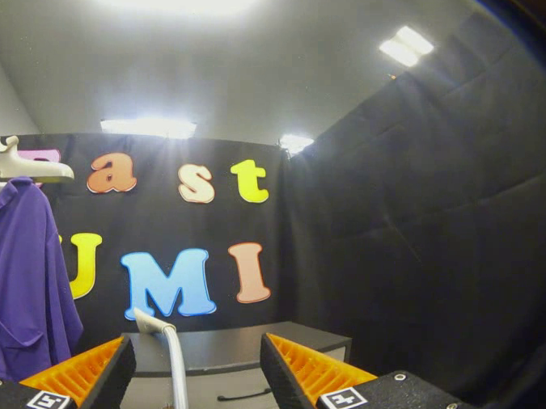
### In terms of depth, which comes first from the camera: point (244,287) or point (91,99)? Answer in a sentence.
Pretty sure it's point (244,287).

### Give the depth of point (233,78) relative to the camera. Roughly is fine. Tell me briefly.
Around 96 in.

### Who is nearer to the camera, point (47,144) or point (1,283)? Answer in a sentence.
The closer one is point (1,283).

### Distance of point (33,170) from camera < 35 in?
yep

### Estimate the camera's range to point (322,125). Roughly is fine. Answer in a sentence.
I'd say 140 in.

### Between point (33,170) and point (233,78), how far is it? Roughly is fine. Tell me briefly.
96 in

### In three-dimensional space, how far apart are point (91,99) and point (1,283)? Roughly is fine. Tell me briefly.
About 110 in, straight-line.

